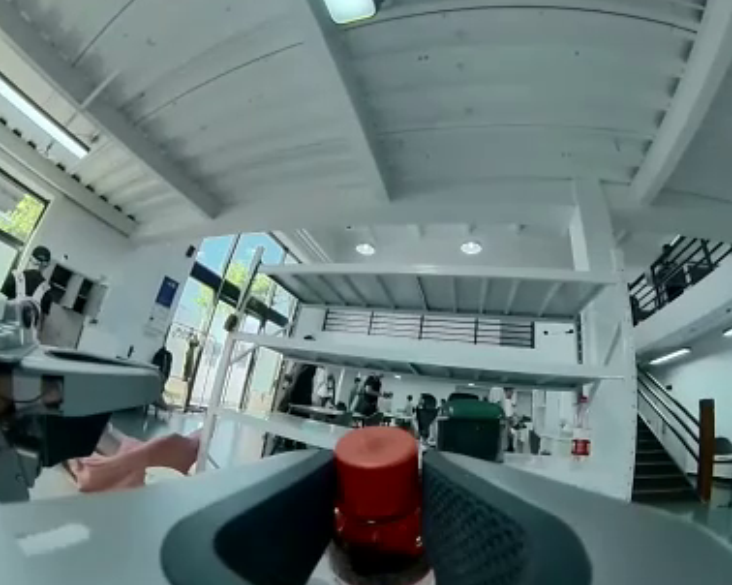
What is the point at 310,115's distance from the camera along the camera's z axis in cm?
175.5

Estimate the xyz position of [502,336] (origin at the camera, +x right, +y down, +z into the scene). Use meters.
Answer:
(3.163, 0.995, 6.302)

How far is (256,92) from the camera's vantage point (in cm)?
161.4

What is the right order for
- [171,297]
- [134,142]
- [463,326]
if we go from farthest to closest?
[463,326], [171,297], [134,142]

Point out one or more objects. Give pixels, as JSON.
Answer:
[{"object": "bottle", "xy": [380, 564]}]

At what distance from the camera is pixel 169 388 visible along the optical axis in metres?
4.191

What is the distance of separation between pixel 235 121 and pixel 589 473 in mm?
2823

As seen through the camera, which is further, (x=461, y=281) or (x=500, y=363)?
(x=461, y=281)

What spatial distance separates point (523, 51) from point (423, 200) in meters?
1.179

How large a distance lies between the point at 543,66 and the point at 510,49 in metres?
0.198

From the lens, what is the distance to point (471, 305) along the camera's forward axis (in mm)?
1641

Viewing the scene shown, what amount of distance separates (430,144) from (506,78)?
25.53 inches

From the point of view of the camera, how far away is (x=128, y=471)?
1.026 meters

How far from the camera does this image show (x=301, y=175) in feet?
7.665

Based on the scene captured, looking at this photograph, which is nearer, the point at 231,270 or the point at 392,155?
the point at 392,155

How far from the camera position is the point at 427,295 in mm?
1623

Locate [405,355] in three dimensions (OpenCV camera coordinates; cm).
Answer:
(16.7, 26.6, 120.2)

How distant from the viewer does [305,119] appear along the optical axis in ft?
5.875
